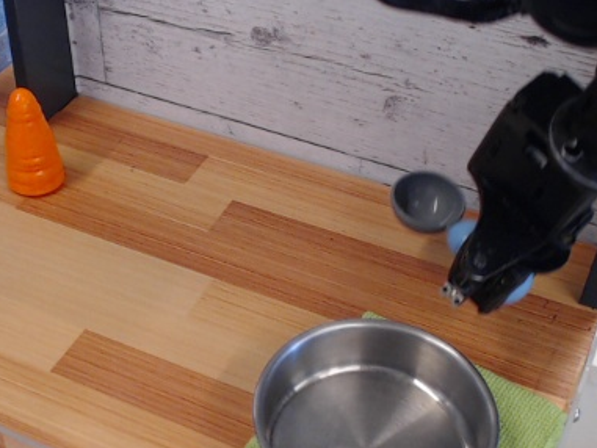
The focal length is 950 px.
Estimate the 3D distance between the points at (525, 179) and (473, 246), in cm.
3.3
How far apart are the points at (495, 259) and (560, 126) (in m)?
0.057
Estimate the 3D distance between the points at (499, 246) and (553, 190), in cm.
3.0
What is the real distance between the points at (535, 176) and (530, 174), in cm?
0.2
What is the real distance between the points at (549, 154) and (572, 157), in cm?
1.2
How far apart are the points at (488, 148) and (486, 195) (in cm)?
2.0
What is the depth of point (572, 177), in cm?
34.7
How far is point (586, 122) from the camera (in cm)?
34.2
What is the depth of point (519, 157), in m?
0.370
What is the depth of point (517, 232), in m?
0.384
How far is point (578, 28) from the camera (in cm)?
24.4
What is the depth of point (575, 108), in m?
0.346
